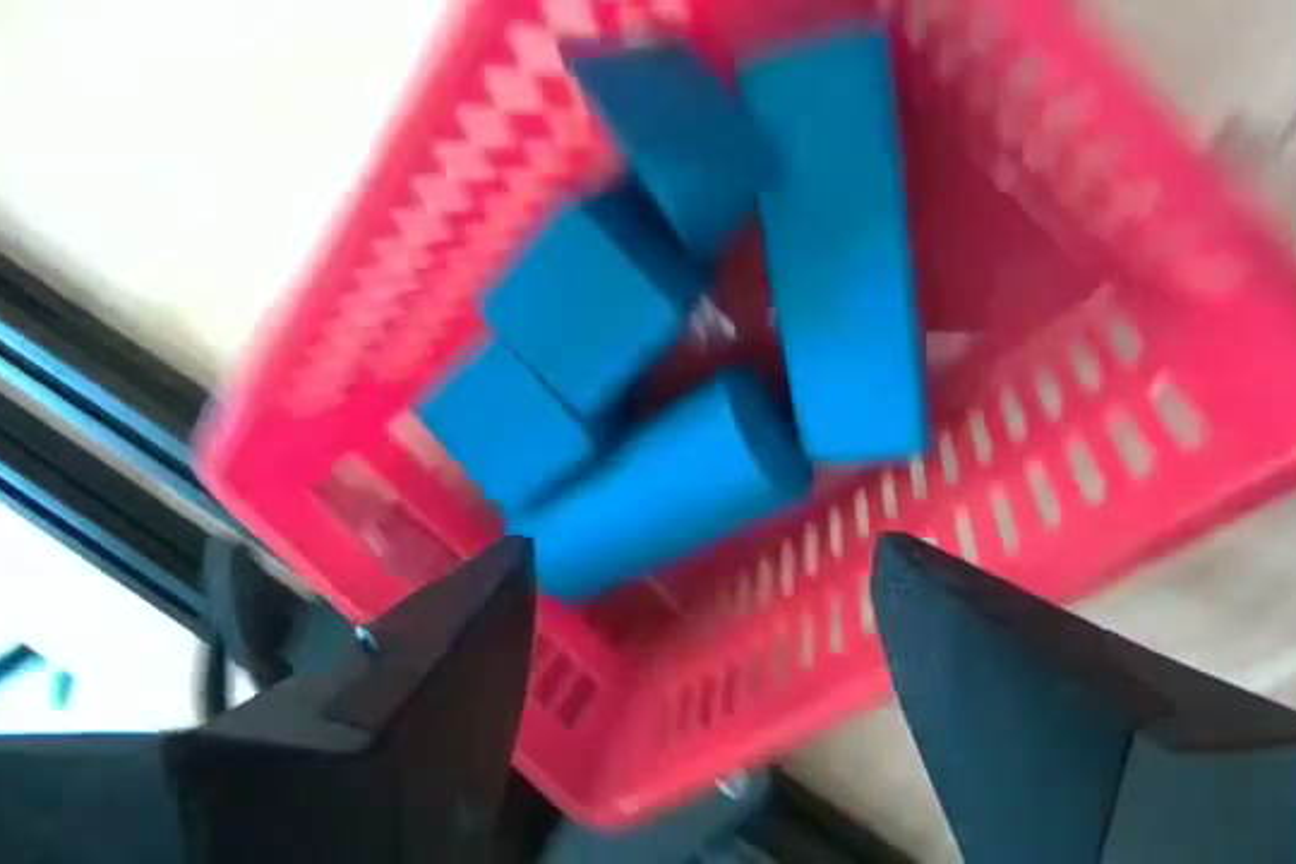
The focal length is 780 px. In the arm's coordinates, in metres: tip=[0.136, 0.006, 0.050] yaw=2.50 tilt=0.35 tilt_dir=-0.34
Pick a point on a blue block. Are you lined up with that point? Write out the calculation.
Blue block: pixel (704, 471)
Going straight down, the gripper lands at: (766, 463)
Error right in the picture ≈ -0.011 m
Error up in the picture ≈ -0.003 m
Picture right, in the arm's axes = (cos(yaw), sin(yaw)) = (cos(2.50), sin(2.50)) = (-0.801, 0.598)
Picture up, in the arm's axes = (-sin(yaw), cos(yaw)) = (-0.598, -0.801)
Move = error right × picture right + error up × picture up = -0.011 × (-0.801, 0.598) + (-0.003) × (-0.598, -0.801) = (0.011, -0.004) m
Target = tip + move = (0.136, 0.006) + (0.011, -0.004) = (0.147, 0.002) m
Distance to move = √(0.011² + (-0.004)²) = 0.012 m
Lined up (within 0.02 m)? 0.012 < 0.02, so yes
